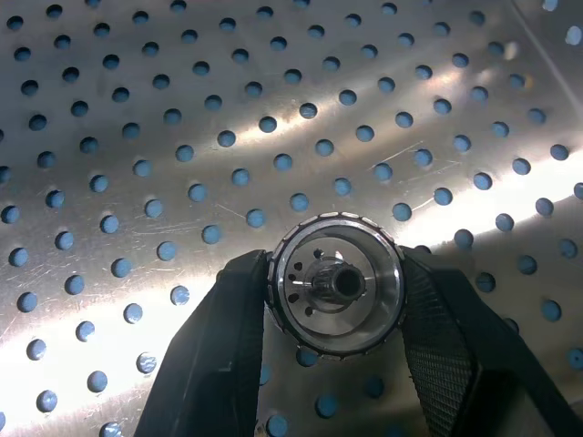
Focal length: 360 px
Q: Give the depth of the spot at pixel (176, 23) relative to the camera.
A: Close to 15.4 centimetres.
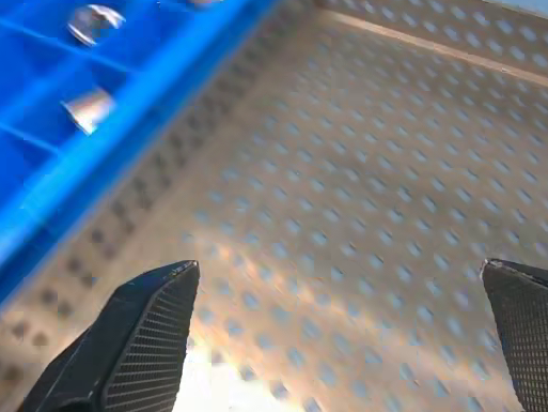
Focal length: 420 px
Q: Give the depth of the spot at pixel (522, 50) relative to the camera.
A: Close to 28.4 centimetres.
